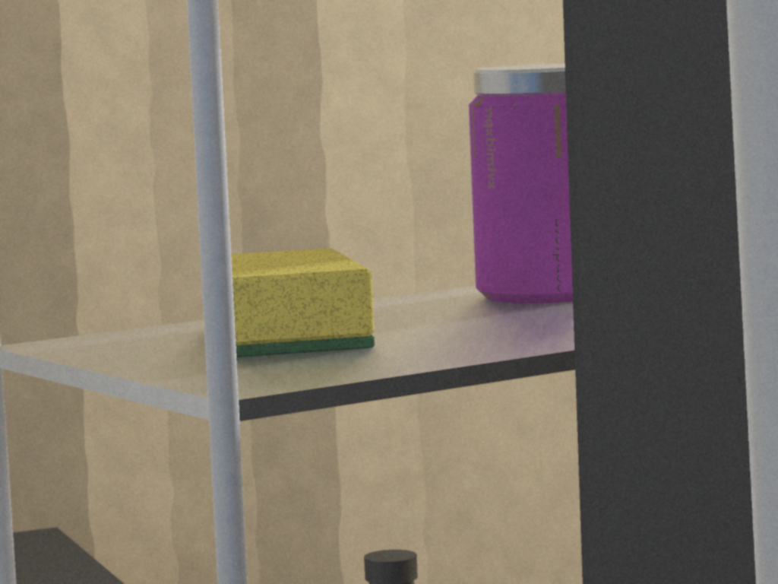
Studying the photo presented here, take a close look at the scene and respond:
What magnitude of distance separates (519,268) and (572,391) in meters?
2.741

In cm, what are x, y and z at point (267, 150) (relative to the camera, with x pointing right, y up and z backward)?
(-20.0, 23.3, -408.7)

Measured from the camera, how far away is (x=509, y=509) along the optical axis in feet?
13.577

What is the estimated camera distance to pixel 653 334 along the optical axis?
979 millimetres

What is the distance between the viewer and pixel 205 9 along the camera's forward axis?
3.519ft

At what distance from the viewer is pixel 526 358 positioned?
119.3 cm

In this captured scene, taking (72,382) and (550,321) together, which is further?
(550,321)

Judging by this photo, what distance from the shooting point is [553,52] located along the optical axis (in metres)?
4.038

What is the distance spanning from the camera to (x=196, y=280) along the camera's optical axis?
412.2 centimetres

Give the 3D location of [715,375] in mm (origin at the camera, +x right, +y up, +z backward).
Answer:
(126, -32, -958)

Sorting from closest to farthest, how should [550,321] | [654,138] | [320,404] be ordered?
[654,138] → [320,404] → [550,321]

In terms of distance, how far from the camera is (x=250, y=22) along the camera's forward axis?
159.93 inches

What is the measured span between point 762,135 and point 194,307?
11.219ft

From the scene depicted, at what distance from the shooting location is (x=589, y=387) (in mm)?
1008

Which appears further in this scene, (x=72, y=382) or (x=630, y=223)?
(x=72, y=382)

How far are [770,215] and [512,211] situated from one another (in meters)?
0.643

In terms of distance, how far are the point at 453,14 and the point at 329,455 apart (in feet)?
2.500
